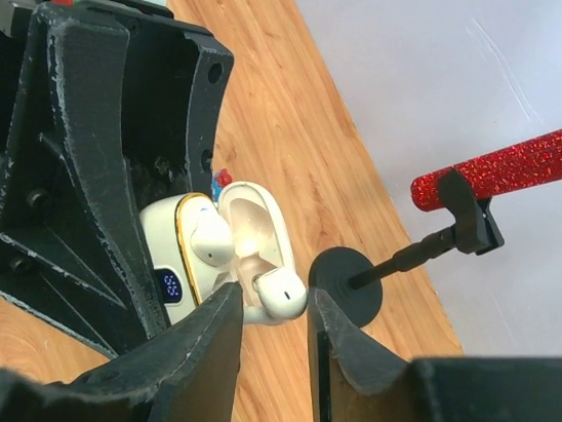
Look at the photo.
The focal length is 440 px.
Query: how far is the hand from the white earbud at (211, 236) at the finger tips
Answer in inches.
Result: ~1.1 inches
